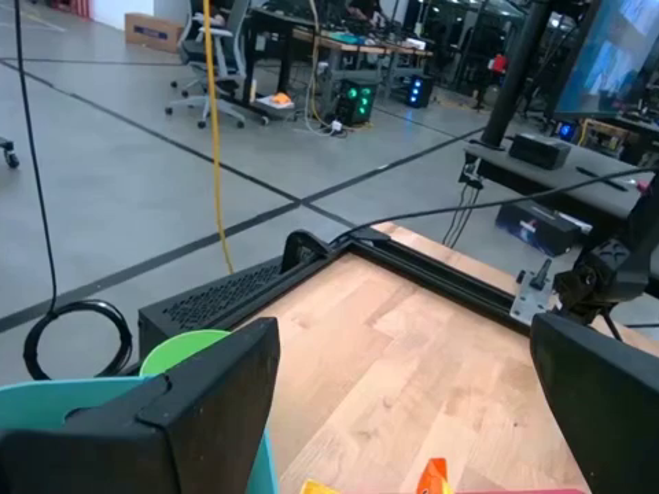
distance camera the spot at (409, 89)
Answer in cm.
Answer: Approximately 597.4 cm.
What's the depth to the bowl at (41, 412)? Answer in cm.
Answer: Somewhere near 28.4 cm.
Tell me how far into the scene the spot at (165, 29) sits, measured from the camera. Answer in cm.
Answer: Estimated at 559.3 cm.
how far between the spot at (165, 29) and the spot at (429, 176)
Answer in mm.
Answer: That's roughly 3860 mm.
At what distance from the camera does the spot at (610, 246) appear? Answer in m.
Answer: The camera is 0.568 m from the spot at (610, 246).
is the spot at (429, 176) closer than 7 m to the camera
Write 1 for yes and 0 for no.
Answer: 1
